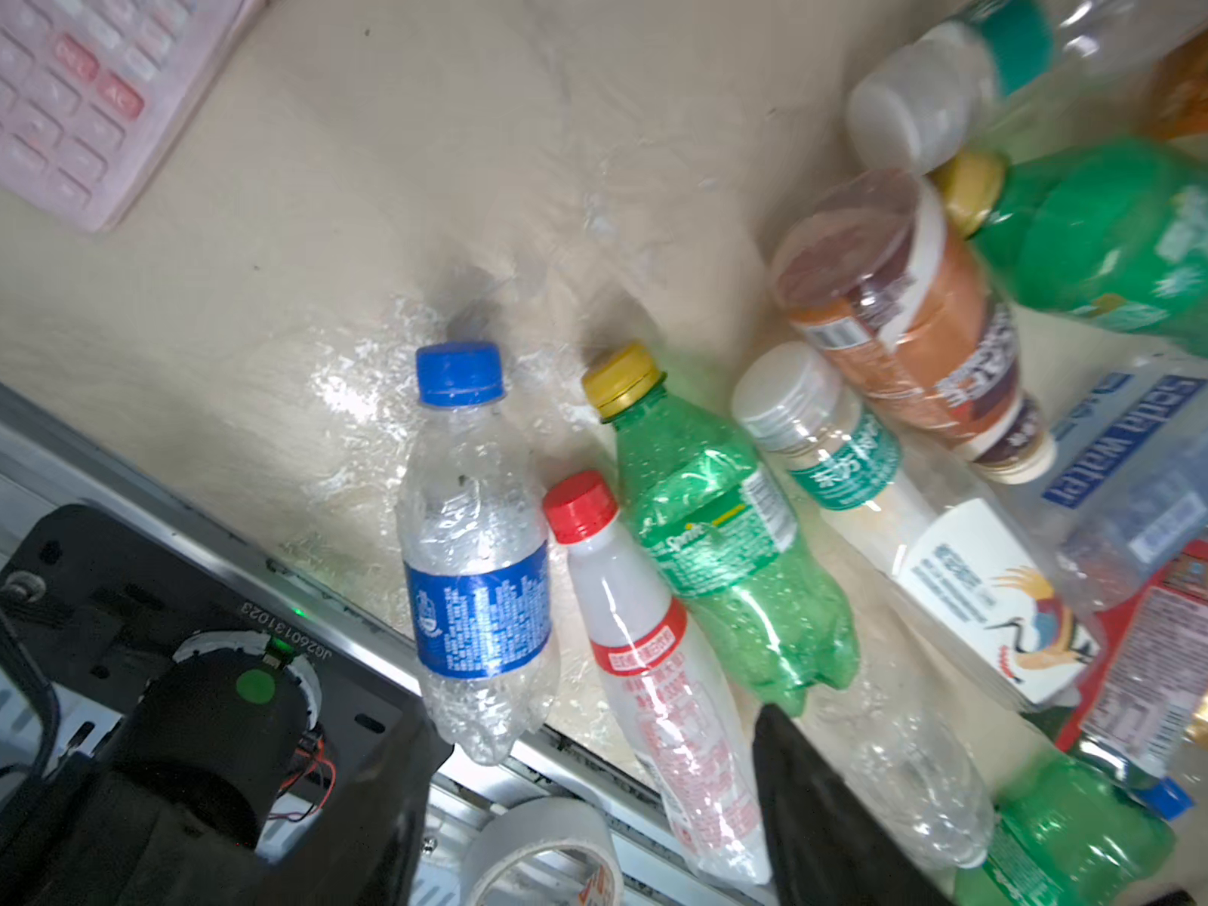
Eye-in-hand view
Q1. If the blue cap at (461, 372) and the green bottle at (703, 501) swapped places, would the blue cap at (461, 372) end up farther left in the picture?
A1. no

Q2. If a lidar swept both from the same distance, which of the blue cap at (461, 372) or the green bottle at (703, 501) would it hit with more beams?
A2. the green bottle

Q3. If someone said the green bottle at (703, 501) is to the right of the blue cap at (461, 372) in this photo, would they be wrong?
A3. no

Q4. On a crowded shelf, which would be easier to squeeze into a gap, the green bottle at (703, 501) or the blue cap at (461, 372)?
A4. the blue cap

